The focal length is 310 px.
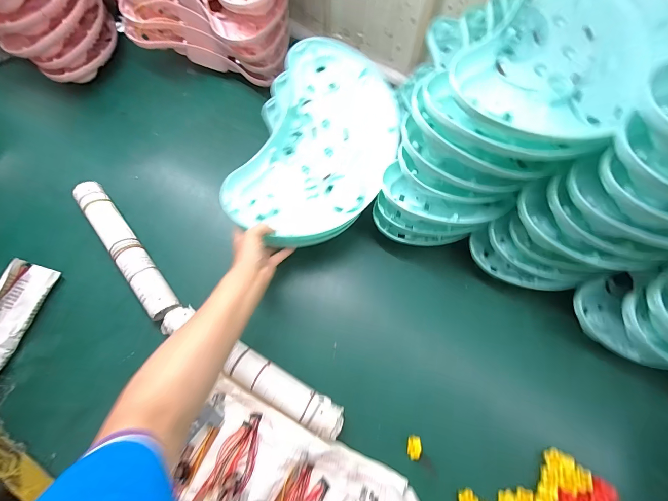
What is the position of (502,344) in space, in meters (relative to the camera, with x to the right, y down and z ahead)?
(0.293, 0.163, 0.544)

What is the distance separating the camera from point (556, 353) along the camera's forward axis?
540mm

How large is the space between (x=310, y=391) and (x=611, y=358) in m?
0.506

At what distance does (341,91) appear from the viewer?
0.539 metres

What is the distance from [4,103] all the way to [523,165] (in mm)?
1100

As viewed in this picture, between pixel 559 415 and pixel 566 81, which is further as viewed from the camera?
pixel 559 415

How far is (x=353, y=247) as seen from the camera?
575mm

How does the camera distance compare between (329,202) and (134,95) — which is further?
(134,95)

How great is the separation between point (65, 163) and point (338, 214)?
605mm

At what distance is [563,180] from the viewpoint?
1.244 feet

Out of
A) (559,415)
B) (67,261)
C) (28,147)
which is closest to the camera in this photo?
(559,415)

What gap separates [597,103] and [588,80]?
0.030 m

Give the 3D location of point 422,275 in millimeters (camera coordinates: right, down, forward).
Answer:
(162, 46, 569)

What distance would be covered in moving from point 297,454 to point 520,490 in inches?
12.97

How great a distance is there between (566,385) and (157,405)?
2.021ft

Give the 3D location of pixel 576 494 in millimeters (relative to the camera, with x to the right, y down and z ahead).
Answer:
(346, 348, 446)

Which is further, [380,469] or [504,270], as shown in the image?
[504,270]

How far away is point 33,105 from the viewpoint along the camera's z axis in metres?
0.717

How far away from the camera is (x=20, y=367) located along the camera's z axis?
52.4 cm

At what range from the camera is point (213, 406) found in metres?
0.481

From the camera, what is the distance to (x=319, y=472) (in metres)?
0.446

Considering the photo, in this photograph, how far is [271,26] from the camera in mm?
612

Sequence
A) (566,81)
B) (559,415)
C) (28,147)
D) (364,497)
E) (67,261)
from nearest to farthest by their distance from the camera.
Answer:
(566,81)
(364,497)
(559,415)
(67,261)
(28,147)
